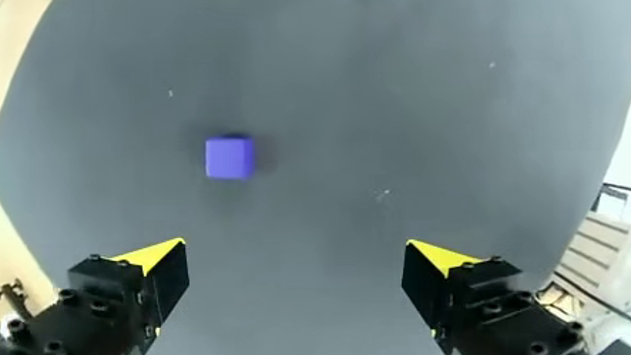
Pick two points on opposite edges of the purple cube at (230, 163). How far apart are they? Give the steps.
Actual size ≈ 3.1 cm
Edge pixels: (230, 137), (230, 178)
Apparent size = 178 − 137 = 41 px
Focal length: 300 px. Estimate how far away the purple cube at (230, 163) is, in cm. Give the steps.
Depth = focal length × actual size / apparent size = 300 × 3.1 / 41 = 22.7 cm
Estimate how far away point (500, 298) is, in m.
0.06
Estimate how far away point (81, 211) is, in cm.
26.0
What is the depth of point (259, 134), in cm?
24.4
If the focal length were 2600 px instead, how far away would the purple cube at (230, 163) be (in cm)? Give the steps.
Depth = focal length × actual size / apparent size = 2600 × 3.1 / 41 = 196.6 cm
